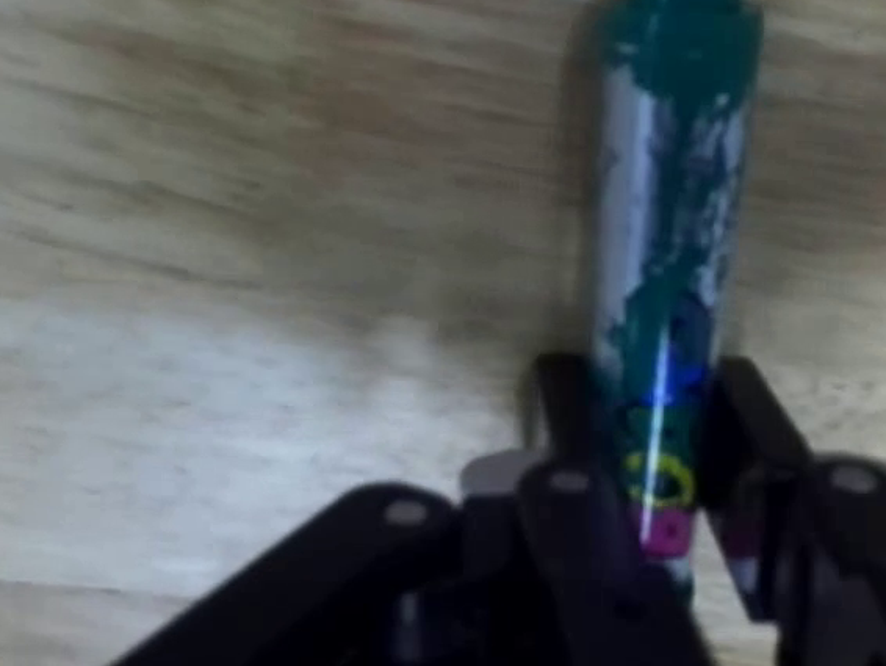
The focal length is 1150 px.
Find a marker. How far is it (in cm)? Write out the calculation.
Pixel: (678, 154)
Edges: (590, 269), (726, 275)
Span in the image = sqrt((726 - 590)^2 + (275 - 269)^2) = 136 px
True span ≈ 1.7 cm
Distance from the camera = focal length * true span / span in the image = 1150 * 1.7 / 136 = 14.4 cm
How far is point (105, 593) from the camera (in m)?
0.174
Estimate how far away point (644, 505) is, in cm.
15.6
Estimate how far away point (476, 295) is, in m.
0.164
